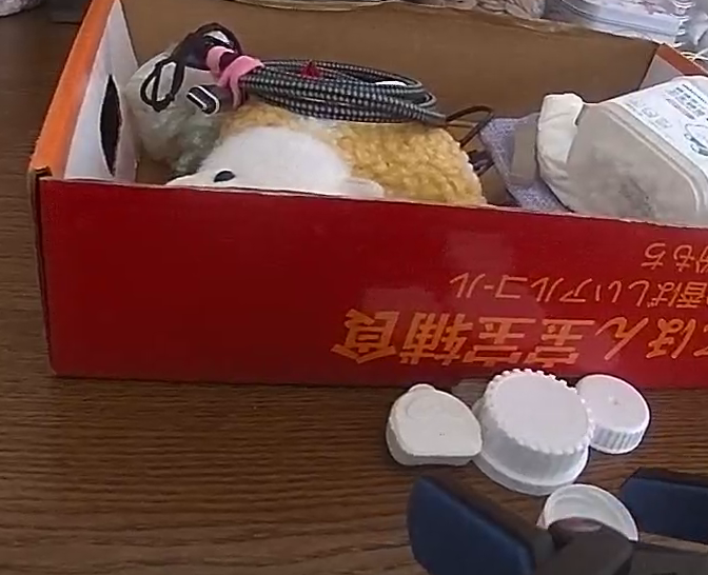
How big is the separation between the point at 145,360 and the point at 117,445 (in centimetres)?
2.9

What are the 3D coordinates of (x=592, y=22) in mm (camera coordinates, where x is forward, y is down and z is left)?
(568, -199, -193)

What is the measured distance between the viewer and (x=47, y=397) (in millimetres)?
223

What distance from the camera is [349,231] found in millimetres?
210

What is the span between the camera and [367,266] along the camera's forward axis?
0.219m

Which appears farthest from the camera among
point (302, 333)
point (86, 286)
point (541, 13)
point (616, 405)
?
point (541, 13)

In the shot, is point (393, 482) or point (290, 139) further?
point (290, 139)

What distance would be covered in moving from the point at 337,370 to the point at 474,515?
0.419 ft

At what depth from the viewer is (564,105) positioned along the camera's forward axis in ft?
1.138

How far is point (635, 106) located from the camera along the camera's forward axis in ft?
0.914

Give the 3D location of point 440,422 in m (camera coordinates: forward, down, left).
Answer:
(0.228, 0.039, -0.026)

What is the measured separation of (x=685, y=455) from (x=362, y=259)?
13.6cm

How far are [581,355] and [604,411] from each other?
0.067 ft

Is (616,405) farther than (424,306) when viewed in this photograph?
Yes

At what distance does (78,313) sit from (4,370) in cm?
3.9

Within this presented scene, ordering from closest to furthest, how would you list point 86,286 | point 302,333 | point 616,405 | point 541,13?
1. point 86,286
2. point 302,333
3. point 616,405
4. point 541,13

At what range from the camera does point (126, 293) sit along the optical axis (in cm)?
21.2

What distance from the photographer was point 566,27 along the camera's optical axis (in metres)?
0.425

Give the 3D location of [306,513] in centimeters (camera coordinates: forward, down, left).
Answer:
(20.7, 6.1, 1.1)

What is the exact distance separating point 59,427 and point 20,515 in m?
0.035

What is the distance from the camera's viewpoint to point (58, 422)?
8.46 inches

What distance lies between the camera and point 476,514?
0.384 ft

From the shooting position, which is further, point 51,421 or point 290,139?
point 290,139
